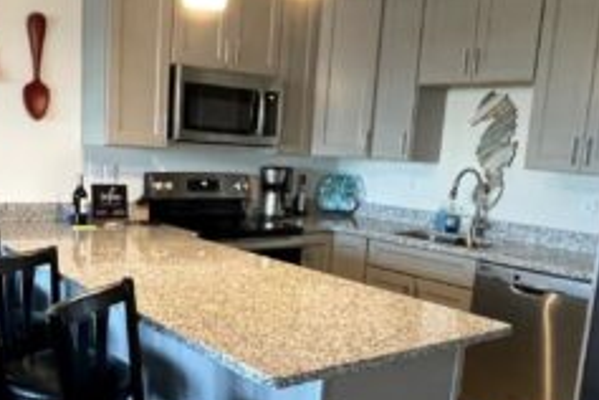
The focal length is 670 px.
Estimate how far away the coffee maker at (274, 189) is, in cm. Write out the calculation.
Edges: (276, 165), (276, 219)
Physical size ≈ 37.1 cm
Size in the image = 219 - 165 = 54 px
Depth = focal length × physical size / size in the image = 670 × 37.1 / 54 = 460.3 cm
